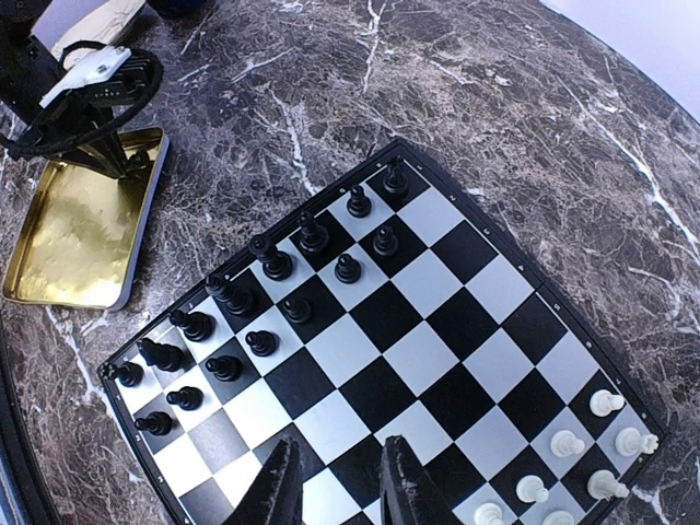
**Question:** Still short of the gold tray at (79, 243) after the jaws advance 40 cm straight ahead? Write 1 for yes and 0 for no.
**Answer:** 0

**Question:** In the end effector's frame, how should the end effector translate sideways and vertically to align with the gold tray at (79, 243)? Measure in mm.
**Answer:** left: 240 mm, down: 20 mm

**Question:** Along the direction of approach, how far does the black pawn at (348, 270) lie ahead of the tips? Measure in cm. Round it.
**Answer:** 14 cm

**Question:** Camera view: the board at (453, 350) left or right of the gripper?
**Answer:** right

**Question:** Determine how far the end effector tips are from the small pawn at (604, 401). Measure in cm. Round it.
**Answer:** 17 cm

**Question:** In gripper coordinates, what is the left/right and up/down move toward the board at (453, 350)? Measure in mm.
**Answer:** right: 63 mm, down: 44 mm

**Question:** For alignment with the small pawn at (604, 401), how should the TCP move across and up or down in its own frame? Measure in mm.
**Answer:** right: 153 mm, down: 59 mm

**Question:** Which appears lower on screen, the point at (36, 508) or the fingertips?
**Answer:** the point at (36, 508)

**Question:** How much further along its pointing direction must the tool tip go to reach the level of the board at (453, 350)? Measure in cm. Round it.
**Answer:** 10 cm

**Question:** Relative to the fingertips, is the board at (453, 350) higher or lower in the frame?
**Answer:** higher

